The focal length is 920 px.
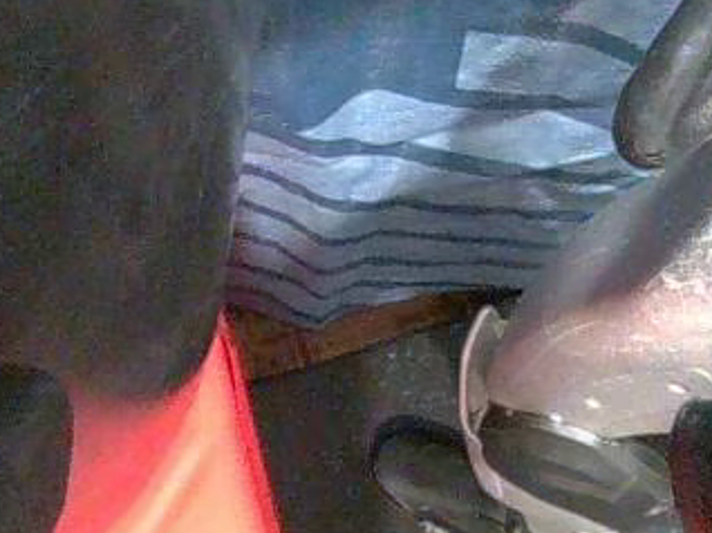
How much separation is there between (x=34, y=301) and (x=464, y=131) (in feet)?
1.30

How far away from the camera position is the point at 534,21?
423 millimetres

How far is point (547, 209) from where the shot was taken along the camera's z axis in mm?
574

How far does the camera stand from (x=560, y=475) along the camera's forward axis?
0.37 meters

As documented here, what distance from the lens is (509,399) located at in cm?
37.4

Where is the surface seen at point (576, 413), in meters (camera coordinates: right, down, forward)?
(0.079, 0.053, 0.339)

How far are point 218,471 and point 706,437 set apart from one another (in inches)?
8.09

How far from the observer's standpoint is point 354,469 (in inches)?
27.20

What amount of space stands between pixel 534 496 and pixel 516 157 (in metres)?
0.20

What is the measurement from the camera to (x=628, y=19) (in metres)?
0.45

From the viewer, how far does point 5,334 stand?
10.1 cm

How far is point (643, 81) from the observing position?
0.16m

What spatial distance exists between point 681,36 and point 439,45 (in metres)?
0.27

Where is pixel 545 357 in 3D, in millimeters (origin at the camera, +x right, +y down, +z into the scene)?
(65, 32, 324)

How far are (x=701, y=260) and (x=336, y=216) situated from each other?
31.1 centimetres

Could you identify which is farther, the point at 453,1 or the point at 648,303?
the point at 453,1

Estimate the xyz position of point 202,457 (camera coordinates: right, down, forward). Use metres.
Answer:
(-0.048, 0.060, 0.281)

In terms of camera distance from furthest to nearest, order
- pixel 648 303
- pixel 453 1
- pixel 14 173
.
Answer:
pixel 453 1 → pixel 648 303 → pixel 14 173

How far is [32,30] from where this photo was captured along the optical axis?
8.0 centimetres

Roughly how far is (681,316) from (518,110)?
25.3 centimetres

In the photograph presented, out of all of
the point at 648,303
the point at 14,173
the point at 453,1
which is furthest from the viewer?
the point at 453,1
